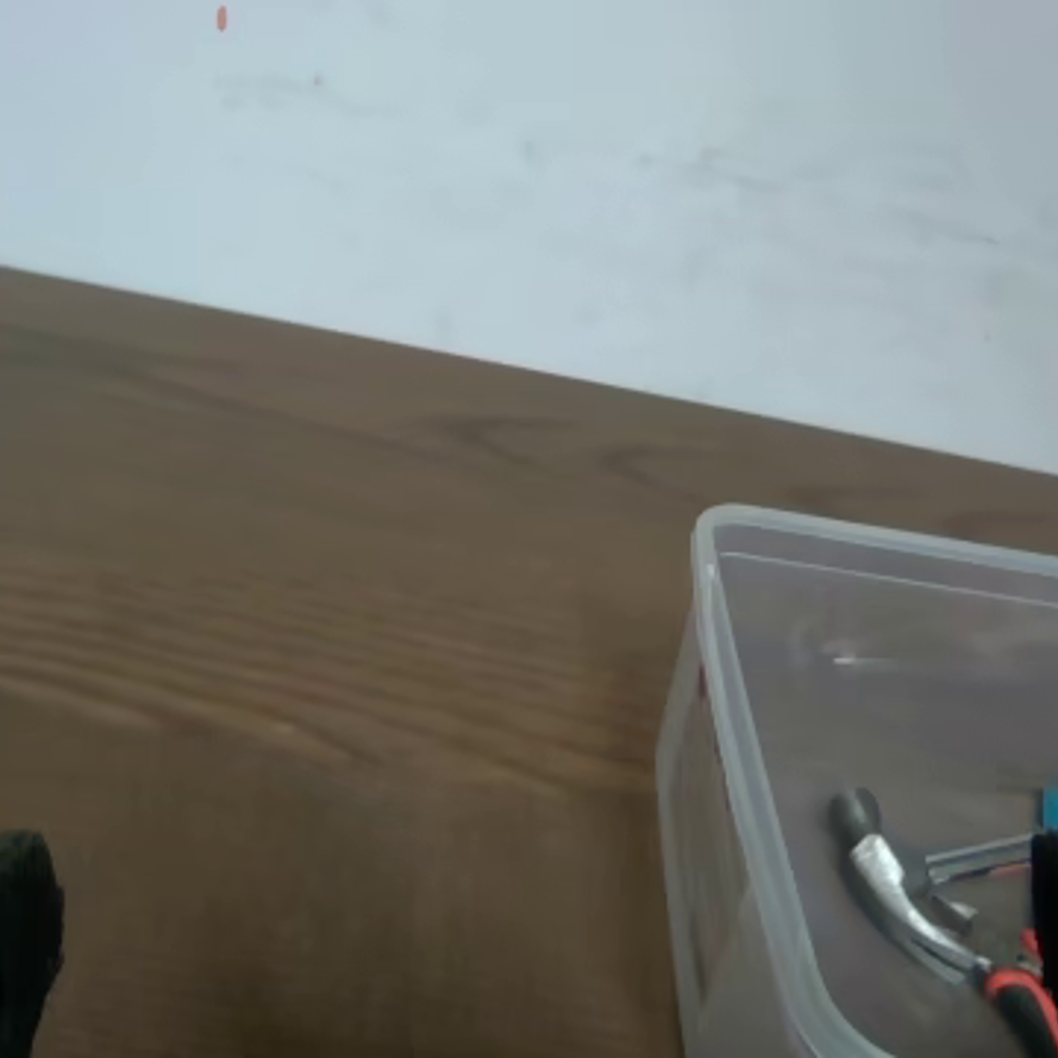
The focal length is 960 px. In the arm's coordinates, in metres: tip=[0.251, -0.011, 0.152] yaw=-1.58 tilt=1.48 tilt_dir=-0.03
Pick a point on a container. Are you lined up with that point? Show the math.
Container: at (947, 674)
Spot straight below the gripper: below the image
Gap right in the image ~ 0.161 m
Gap up in the image ~ 0.202 m
Image right, in the arm's axes = (cos(yaw), sin(yaw)) = (cos(-1.58), sin(-1.58)) = (-0.009, -1.000)
Image up, in the arm's axes = (-sin(yaw), cos(yaw)) = (1.000, -0.009)
Move = gap right * image right + gap up * image up = 0.161 * (-0.009, -1.000) + 0.202 * (1.000, -0.009) = (0.201, -0.163) m
New position = tip + move = (0.251, -0.011) + (0.201, -0.163) = (0.452, -0.174) m
Length of the move = sqrt(0.201**2 + (-0.163)**2) = 0.259 m
Lined up (within 0.02 m)? 0.259 >= 0.02, so no
